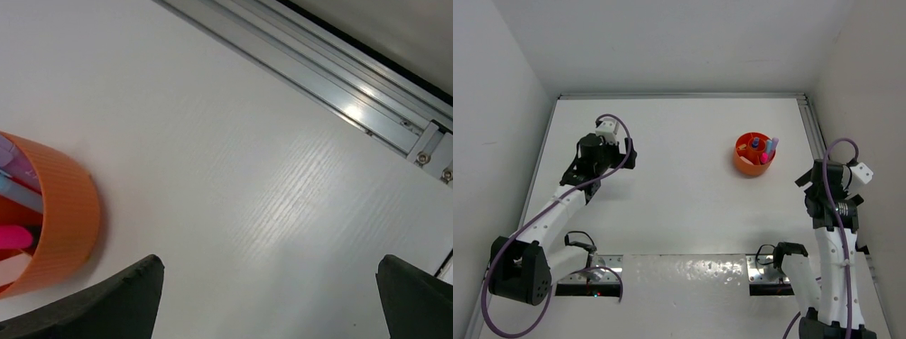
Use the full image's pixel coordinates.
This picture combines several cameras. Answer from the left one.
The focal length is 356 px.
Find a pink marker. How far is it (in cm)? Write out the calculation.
Position in the image: (3, 235)
Edges: (8, 225), (8, 249)
Apparent size = 249 - 225 = 24 px
Actual size ≈ 1.7 cm
Depth = focal length * actual size / apparent size = 356 * 1.7 / 24 = 25.2 cm
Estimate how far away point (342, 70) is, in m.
0.37
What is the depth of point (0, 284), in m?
0.30
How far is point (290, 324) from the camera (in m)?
0.34
